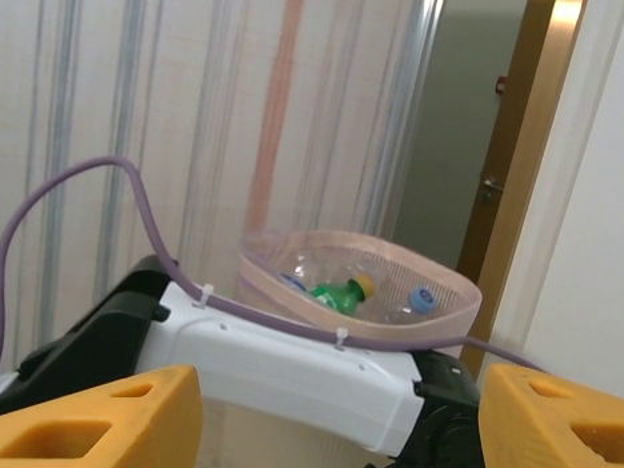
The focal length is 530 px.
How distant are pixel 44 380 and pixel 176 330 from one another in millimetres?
76

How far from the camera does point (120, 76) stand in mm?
696

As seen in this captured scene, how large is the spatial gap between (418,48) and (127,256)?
58.9 cm

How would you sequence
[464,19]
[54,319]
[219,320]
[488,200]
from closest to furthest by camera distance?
[219,320] < [54,319] < [488,200] < [464,19]

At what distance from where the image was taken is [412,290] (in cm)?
68.2

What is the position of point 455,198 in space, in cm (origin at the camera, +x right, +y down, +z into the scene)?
(71.3, -18.0, 257.1)

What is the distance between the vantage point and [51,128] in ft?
2.232

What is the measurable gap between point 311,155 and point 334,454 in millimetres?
497

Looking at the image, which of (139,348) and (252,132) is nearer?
(139,348)

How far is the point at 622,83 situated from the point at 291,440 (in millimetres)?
620

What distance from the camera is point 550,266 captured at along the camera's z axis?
2.551ft

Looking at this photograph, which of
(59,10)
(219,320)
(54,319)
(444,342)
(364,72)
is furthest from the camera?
(364,72)

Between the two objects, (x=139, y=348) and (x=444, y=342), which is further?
(x=444, y=342)

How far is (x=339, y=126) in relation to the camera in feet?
2.912

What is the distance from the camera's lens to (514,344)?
2.734 feet

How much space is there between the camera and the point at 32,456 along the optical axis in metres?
0.073

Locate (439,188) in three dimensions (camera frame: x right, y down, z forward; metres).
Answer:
(0.656, -0.235, 2.666)

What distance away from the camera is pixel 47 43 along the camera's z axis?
25.30 inches

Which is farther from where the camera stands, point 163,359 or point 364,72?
point 364,72

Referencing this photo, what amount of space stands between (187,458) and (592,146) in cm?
76.9

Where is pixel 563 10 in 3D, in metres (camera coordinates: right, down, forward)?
(0.380, -0.338, 0.751)

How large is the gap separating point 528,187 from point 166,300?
25.67 inches

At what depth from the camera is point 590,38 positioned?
71.5cm
